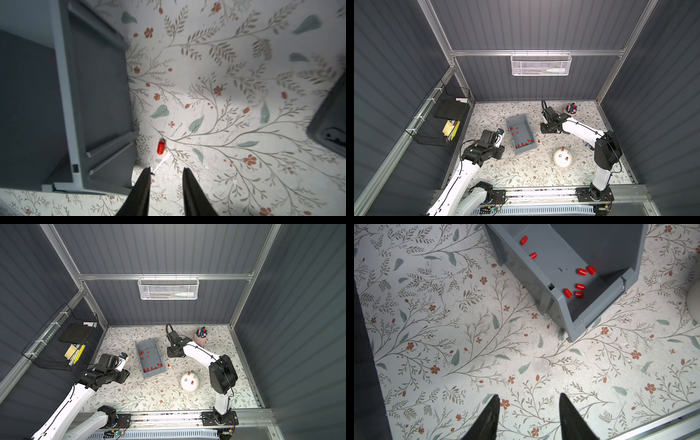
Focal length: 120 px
Relative to the gripper, the sleeve @ <161, 147> is on the left.
The fingertips would draw level with the sleeve @ <161, 147> after a forward move of 9 centimetres.
